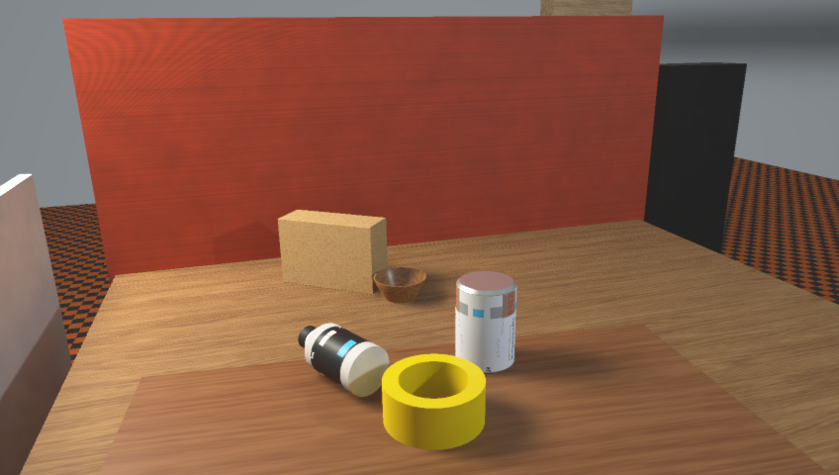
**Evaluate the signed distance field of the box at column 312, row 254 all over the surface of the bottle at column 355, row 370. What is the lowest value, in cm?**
20.5 cm

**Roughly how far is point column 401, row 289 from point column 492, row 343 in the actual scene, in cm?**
23.6 cm

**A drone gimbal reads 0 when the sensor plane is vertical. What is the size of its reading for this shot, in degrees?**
18 degrees

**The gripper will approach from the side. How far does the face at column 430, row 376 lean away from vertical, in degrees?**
0 degrees

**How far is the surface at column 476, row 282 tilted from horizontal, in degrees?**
0 degrees

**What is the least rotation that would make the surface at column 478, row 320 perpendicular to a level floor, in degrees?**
0 degrees

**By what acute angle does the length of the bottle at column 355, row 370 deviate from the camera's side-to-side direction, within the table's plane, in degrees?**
46 degrees

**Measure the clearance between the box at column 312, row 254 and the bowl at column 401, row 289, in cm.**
0.5 cm

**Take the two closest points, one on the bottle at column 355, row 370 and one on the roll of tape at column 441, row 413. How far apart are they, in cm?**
3.0 cm

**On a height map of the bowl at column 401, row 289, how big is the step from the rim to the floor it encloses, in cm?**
3.3 cm

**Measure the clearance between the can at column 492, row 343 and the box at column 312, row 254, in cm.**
23.5 cm

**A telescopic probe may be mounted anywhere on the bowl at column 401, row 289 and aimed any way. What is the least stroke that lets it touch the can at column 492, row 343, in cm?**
15.9 cm

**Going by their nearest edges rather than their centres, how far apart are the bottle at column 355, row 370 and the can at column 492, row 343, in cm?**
9.3 cm

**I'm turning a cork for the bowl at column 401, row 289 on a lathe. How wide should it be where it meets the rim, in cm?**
8.0 cm

